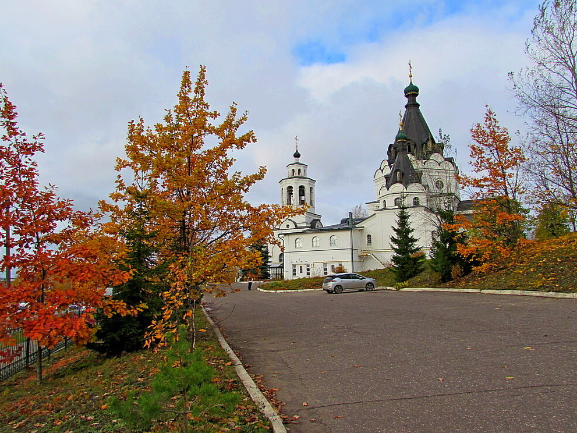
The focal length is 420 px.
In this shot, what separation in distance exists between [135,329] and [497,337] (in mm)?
7732

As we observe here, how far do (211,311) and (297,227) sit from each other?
145 feet

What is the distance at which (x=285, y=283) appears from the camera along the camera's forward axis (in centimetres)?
4041

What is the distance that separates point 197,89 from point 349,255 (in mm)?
47358

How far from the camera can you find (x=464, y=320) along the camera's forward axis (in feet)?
35.3

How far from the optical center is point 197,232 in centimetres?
879

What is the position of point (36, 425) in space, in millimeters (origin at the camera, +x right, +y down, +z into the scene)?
(-3016, 2511, 4931)

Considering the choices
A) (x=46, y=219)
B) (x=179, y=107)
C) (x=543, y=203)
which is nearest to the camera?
(x=46, y=219)

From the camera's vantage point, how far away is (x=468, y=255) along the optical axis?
854 inches

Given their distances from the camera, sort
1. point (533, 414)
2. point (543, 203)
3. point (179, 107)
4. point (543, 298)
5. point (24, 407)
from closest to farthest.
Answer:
point (533, 414)
point (24, 407)
point (179, 107)
point (543, 298)
point (543, 203)

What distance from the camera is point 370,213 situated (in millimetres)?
60968

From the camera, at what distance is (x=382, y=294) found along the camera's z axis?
2331 cm

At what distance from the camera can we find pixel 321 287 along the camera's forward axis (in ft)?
114

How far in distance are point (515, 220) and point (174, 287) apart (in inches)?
763

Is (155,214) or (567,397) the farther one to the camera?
(155,214)

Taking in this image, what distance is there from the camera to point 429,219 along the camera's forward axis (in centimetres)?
3158

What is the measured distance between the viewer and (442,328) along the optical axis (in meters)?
9.73

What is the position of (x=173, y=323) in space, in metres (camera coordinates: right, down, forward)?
(-1.59, 1.49, 5.75)

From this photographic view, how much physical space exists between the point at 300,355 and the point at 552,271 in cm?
1405

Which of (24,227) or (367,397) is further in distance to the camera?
(24,227)

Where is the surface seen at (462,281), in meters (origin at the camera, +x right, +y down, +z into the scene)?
(9.23, 3.49, 22.20)

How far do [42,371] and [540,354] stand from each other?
9.57m

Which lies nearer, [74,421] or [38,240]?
[74,421]
